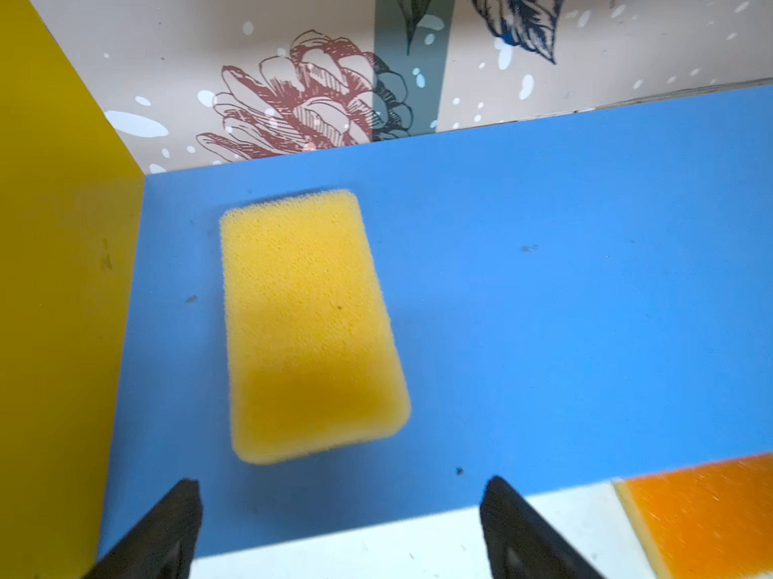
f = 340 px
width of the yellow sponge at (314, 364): 7.0 cm.
